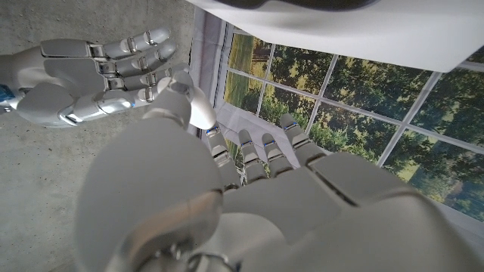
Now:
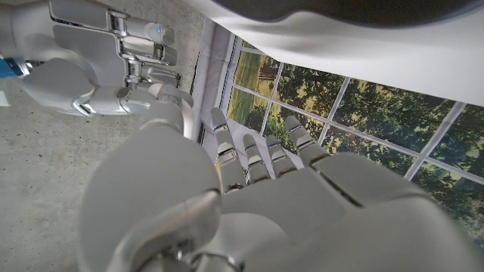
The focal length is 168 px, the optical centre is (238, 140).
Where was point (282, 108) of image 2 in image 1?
[276, 88]
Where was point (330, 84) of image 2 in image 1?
[320, 61]
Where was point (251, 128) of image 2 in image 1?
[247, 110]
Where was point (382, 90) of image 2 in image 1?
[368, 63]
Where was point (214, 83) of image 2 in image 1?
[209, 68]
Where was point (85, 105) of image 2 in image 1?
moved
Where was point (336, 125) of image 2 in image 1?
[327, 100]
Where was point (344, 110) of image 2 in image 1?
[333, 86]
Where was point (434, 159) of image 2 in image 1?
[414, 125]
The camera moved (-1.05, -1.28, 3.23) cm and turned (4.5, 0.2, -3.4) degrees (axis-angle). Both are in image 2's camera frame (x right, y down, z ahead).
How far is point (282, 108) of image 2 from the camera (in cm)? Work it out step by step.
Match in image 1: (276, 88)
Lens distortion: small
With the camera's turn undone = (276, 88) rotated by (-4.5, -0.2, 3.4) degrees = (277, 104)
Disparity in x = 277 - 282 = -5 px, too small to triangulate
Depth ≈ 55.9 cm
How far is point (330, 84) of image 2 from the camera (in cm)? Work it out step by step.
Match in image 1: (320, 61)
Lens distortion: small, but non-square pixels can throw off triangulation
Depth ≈ 45.9 cm
